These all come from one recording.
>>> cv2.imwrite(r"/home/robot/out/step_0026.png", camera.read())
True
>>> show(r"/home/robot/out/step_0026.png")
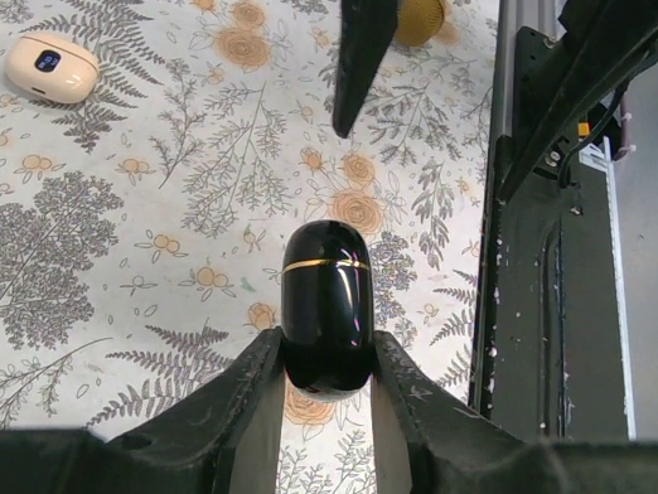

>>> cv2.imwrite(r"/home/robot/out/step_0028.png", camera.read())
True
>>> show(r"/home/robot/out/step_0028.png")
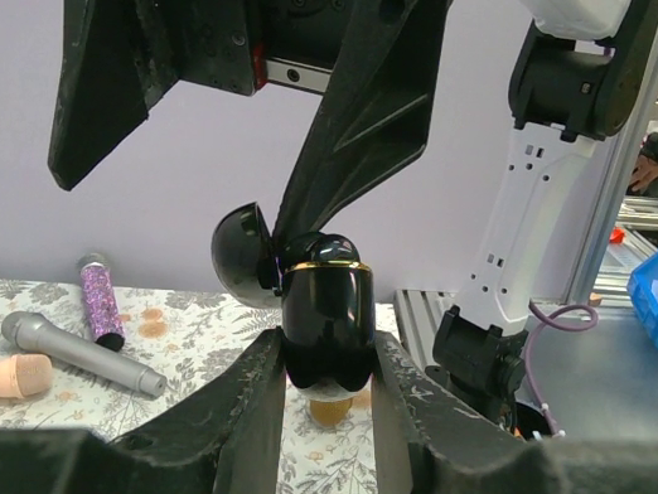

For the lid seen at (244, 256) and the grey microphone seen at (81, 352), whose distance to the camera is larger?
the grey microphone
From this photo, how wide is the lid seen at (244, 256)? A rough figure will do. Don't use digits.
fourteen millimetres
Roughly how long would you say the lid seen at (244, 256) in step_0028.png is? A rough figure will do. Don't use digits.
twenty-four millimetres
